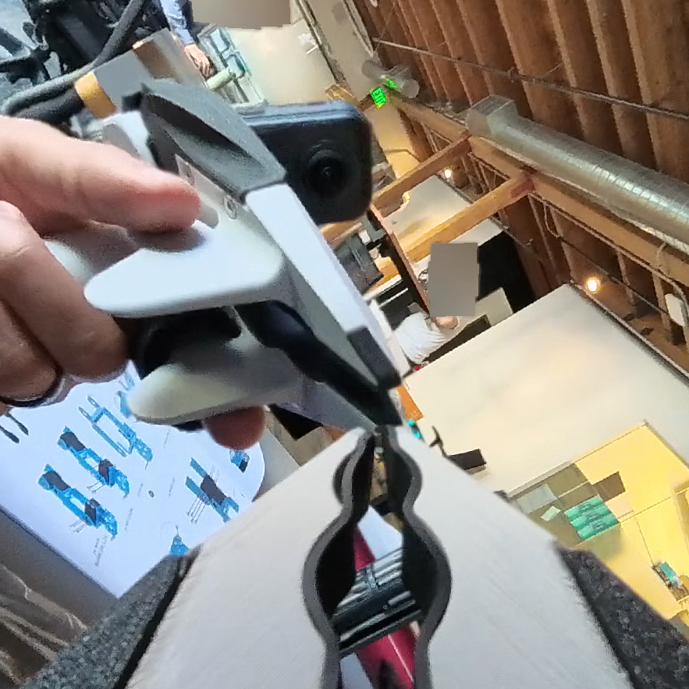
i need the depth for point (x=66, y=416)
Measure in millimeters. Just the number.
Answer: 380
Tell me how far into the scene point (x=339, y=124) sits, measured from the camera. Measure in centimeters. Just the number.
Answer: 27.8
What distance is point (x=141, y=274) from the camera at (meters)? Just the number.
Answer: 0.171
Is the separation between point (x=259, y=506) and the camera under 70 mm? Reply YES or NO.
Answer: NO.
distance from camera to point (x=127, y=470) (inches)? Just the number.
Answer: 15.8
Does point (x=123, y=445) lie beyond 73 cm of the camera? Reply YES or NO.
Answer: NO.
